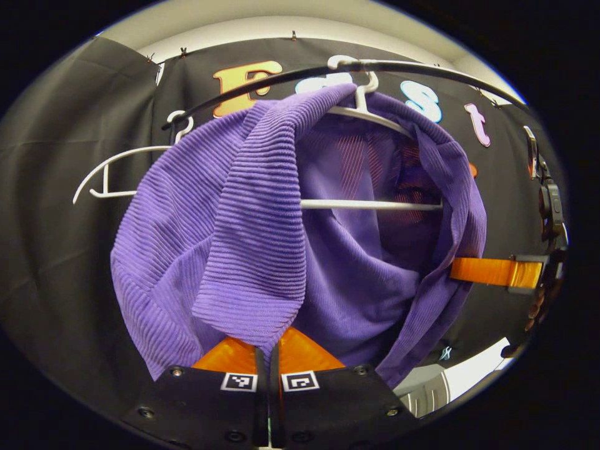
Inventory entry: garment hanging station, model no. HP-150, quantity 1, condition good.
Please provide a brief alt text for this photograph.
A wrist-camera view of a robotic gripper in front of purple corduroy fabric draped on a white hanger, with colourful letters on a dark backdrop.

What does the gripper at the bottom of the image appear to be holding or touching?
The purple corduroy fabric.

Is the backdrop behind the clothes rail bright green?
No, it is black.

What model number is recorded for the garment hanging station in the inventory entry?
HP-150

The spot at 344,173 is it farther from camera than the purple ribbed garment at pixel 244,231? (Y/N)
Y

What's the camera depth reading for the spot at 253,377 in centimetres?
6.1 cm

